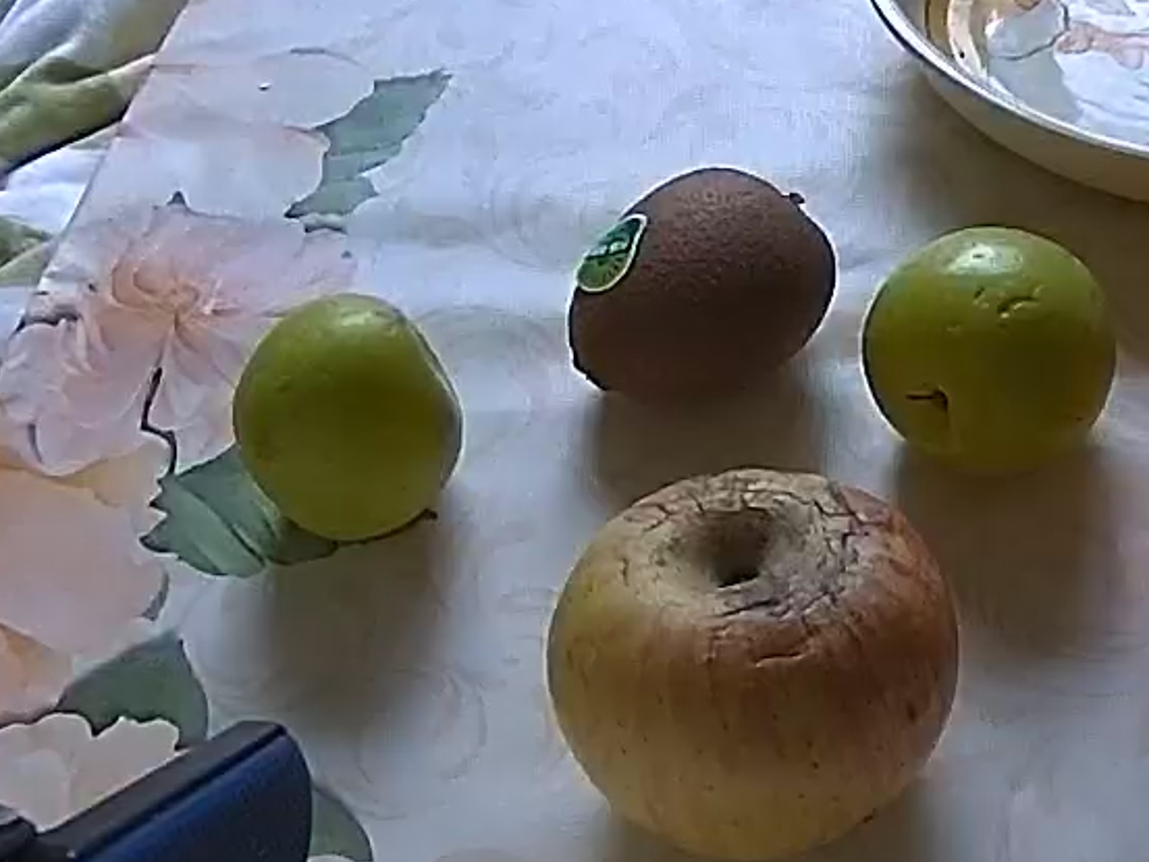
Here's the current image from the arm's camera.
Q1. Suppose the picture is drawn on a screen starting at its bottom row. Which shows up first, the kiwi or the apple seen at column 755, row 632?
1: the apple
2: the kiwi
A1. 1: the apple

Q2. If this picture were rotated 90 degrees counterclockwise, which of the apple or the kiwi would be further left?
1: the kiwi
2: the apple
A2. 1: the kiwi

